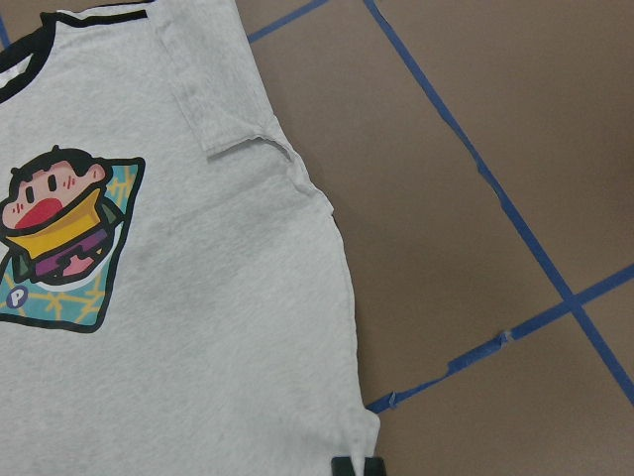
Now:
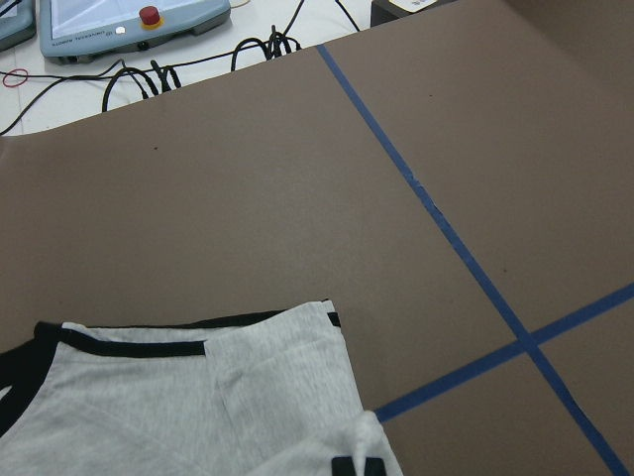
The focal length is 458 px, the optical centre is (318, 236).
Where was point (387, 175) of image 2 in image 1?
out of view
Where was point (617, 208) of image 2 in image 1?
out of view
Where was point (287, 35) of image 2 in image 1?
out of view
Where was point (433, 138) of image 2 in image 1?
out of view
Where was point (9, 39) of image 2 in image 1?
out of view
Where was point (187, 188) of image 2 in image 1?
out of view
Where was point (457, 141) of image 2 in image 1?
out of view
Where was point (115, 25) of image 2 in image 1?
out of view
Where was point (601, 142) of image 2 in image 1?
out of view
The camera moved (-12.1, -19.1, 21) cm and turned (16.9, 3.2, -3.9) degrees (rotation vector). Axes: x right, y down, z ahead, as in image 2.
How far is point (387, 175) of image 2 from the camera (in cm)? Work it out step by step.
Match in image 1: out of view, so can't triangulate
Depth: about 43.7 cm
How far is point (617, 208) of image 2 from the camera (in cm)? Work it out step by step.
Match in image 1: out of view, so can't triangulate
Depth: about 40.3 cm
